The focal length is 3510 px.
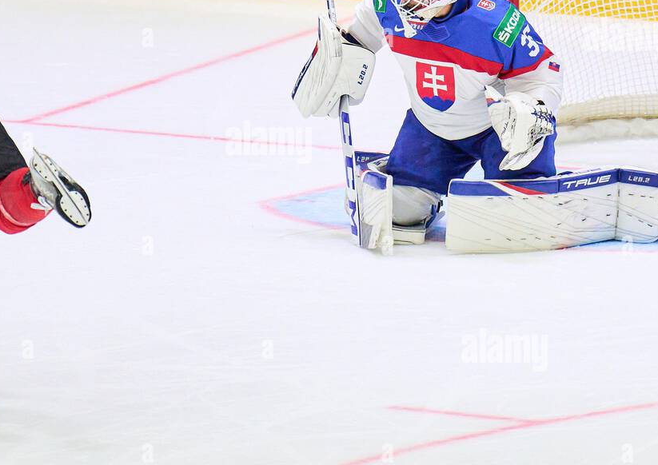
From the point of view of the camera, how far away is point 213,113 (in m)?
14.9

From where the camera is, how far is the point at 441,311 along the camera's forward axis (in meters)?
9.42

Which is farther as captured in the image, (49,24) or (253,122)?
(49,24)

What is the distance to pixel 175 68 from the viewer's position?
54.5 ft

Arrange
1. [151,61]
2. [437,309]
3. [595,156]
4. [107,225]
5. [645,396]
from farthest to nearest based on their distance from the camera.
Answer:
1. [151,61]
2. [595,156]
3. [107,225]
4. [437,309]
5. [645,396]

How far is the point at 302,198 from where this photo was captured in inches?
478

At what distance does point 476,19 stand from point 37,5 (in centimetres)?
928

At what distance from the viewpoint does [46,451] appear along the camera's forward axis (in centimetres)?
745

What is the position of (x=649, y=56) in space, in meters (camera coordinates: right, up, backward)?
(1.42, 0.78, -15.52)

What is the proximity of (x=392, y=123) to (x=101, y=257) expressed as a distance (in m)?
4.20

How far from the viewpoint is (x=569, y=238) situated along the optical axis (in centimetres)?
1069

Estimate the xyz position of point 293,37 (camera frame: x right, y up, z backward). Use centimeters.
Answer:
(-18, 100, -1786)

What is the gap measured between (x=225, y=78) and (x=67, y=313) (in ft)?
22.1

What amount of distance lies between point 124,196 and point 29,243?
1.26 metres

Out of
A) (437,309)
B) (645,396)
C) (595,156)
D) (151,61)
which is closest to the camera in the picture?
(645,396)

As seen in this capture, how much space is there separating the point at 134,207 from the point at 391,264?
5.61ft

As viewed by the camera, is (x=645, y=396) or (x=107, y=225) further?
(x=107, y=225)

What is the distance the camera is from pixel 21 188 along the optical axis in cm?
761

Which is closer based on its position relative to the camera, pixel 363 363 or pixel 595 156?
pixel 363 363

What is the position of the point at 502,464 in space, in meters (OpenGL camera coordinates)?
(0.35, -0.47, -7.18)

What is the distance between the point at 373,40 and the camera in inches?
442

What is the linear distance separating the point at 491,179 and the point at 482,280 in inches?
36.7

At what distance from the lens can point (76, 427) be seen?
7.77m
